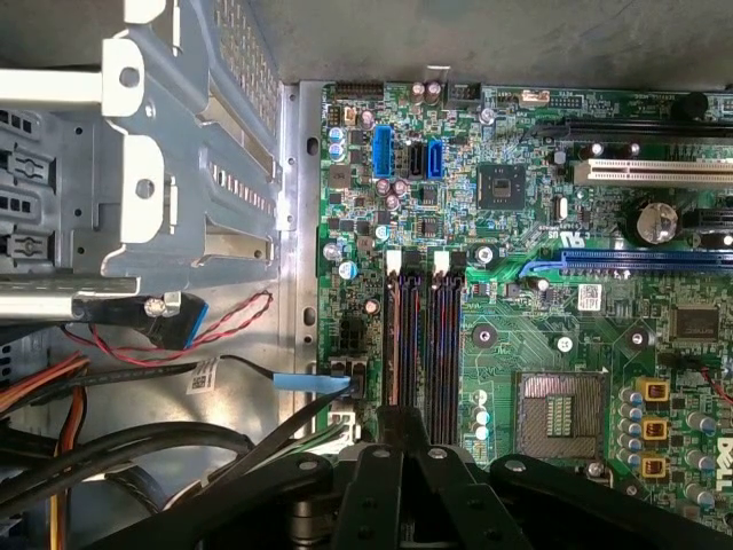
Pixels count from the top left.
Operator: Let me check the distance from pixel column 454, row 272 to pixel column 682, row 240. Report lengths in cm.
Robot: 11.7
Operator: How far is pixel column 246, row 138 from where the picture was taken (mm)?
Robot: 164
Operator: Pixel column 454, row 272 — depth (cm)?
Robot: 20.1
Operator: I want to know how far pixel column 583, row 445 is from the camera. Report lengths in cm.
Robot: 21.8
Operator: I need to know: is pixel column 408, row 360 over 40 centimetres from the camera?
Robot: no
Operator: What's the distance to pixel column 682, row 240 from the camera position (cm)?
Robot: 21.9
